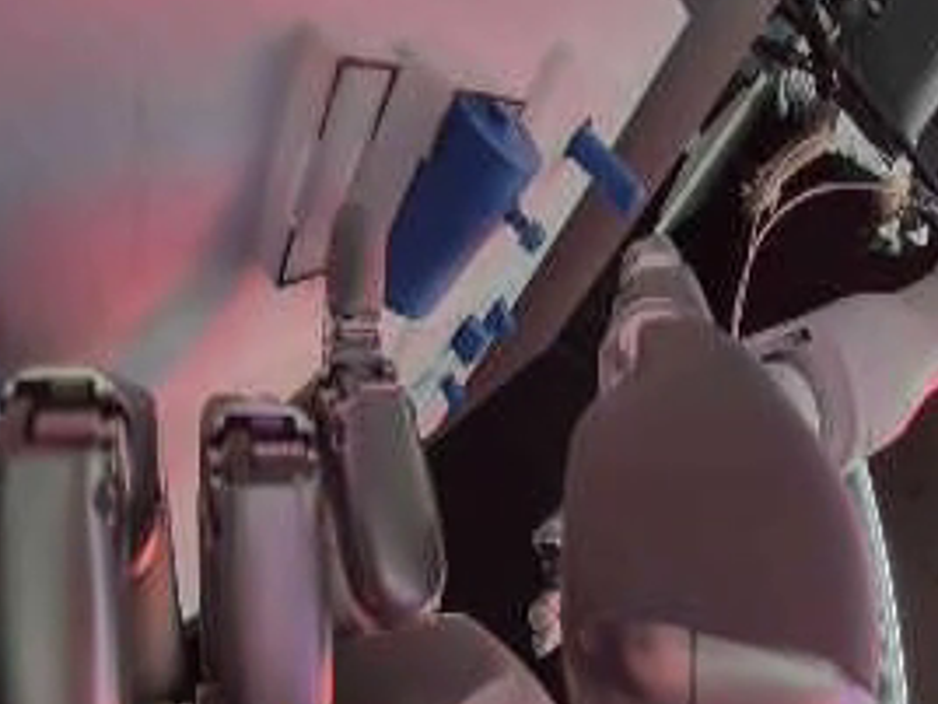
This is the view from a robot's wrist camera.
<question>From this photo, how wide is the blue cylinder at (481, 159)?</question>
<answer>26 millimetres</answer>
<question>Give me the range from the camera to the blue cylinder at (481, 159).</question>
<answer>120 millimetres</answer>
